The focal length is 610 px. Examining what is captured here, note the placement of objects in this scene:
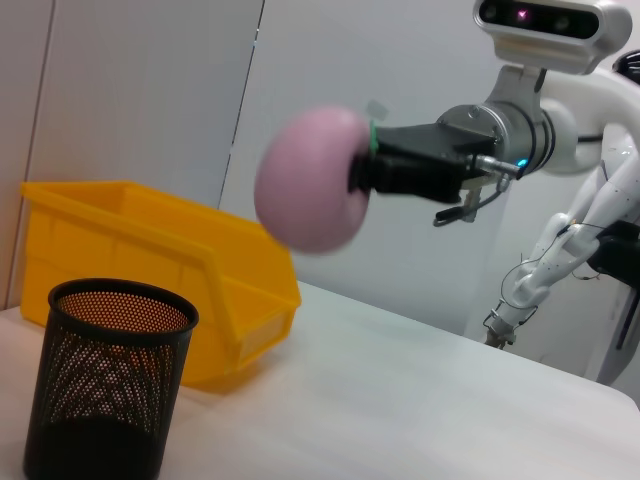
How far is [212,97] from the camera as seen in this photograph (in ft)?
2.663

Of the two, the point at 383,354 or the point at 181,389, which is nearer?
the point at 181,389

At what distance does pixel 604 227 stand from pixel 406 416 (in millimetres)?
1494

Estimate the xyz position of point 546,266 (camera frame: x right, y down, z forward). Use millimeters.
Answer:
(704, 73, 1849)

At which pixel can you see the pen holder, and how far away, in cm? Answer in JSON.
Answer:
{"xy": [108, 380], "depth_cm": 32.7}

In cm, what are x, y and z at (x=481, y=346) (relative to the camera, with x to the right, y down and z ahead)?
(21.8, 13.5, 79.3)

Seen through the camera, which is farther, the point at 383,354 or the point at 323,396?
the point at 383,354

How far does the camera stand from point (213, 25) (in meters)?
0.760

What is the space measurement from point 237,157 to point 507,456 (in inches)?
22.65

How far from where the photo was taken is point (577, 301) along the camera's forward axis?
7.798ft

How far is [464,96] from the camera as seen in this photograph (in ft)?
2.698

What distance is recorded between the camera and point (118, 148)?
65.1 cm

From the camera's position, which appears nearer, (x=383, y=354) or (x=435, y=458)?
(x=435, y=458)

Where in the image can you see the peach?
(308,193)

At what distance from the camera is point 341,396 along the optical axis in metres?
0.553

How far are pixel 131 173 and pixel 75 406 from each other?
402 mm

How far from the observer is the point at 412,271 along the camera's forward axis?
0.865 metres

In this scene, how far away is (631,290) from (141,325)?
77.27 inches

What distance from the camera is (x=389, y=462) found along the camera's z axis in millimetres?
463
